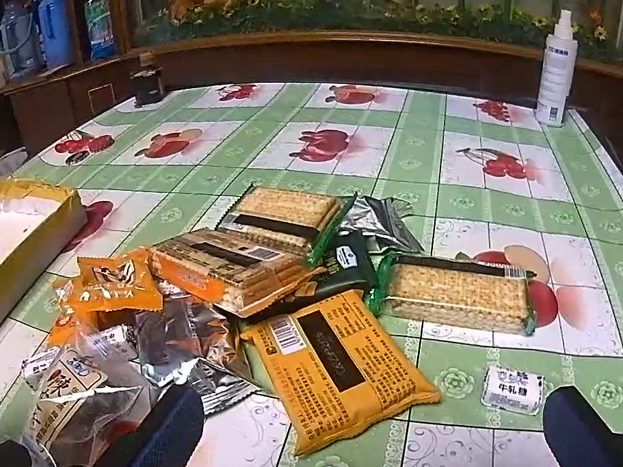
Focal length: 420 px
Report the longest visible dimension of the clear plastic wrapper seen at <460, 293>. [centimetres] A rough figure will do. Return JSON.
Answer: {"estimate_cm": 10}
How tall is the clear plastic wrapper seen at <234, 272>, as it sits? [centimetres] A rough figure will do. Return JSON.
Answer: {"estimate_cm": 5}
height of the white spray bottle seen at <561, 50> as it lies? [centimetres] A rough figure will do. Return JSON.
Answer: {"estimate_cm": 15}
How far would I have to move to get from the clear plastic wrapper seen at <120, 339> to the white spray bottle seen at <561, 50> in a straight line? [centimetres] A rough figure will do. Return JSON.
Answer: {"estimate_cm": 59}
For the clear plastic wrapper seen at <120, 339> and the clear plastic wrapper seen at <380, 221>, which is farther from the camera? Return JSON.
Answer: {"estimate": "clear plastic wrapper seen at <380, 221>"}
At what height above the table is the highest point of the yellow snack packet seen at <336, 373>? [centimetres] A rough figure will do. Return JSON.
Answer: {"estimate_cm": 2}
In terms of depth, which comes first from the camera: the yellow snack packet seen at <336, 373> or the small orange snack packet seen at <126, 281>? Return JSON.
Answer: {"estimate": "yellow snack packet"}
